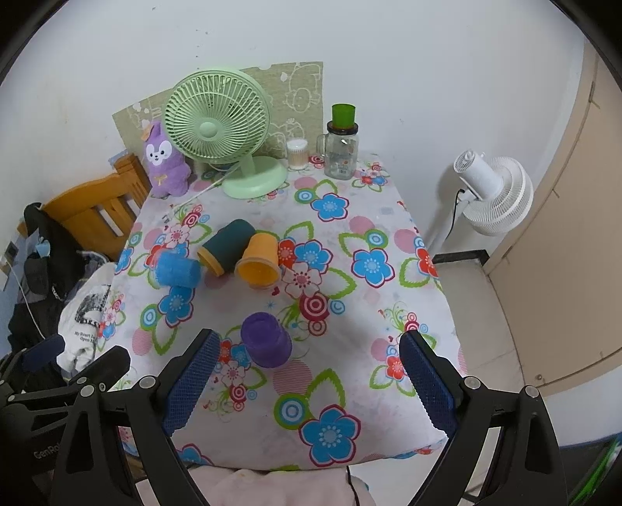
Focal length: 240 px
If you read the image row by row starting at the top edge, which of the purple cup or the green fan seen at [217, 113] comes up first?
The green fan.
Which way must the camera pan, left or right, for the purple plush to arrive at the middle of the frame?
Left.
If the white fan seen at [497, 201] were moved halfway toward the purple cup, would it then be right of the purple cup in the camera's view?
Yes.
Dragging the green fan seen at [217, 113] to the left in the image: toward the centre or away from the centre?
Away from the centre.
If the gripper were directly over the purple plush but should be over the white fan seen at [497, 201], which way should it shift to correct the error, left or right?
Right.
